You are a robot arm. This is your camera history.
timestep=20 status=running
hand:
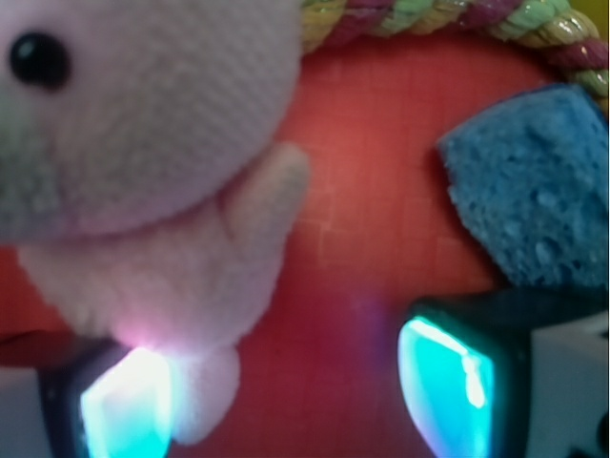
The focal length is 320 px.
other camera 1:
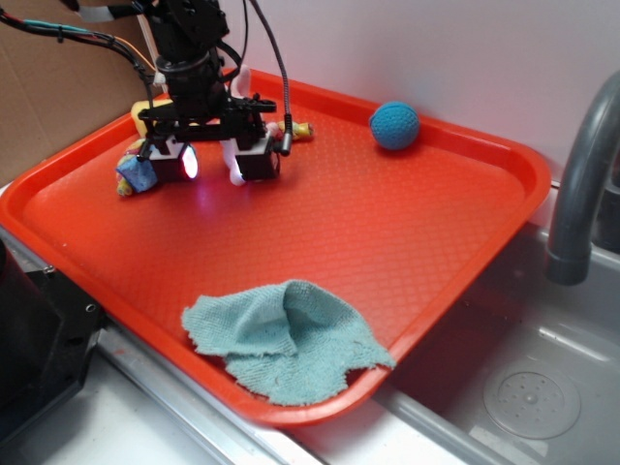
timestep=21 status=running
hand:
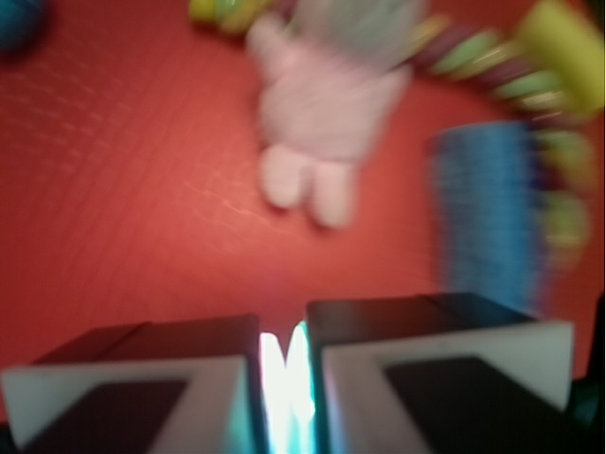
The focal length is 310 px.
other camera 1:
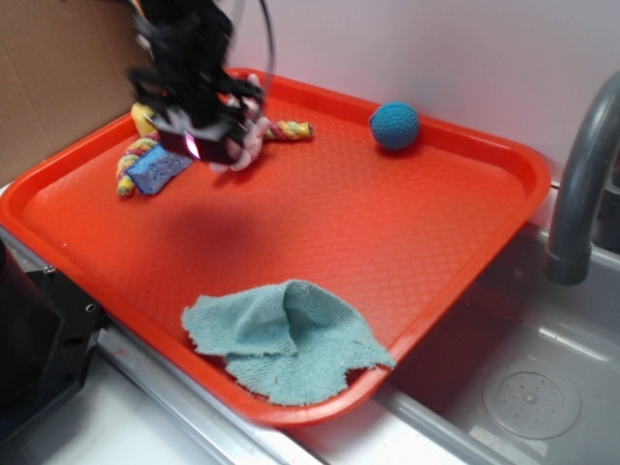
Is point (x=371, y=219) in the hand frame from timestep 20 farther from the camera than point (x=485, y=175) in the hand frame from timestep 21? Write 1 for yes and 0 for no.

0

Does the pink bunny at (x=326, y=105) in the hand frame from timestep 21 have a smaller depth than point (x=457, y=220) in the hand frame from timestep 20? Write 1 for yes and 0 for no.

0

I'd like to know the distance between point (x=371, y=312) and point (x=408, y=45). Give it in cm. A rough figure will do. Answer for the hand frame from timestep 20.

6 cm

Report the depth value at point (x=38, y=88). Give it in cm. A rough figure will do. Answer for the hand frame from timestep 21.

12 cm

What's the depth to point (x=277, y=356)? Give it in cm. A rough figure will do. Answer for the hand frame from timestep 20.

7 cm

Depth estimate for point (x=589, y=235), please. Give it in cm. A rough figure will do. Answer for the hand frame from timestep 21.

13 cm

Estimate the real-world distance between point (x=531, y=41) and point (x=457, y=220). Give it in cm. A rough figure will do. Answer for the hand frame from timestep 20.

4 cm

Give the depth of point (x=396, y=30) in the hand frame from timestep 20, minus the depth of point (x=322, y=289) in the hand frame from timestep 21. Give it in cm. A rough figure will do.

-6 cm

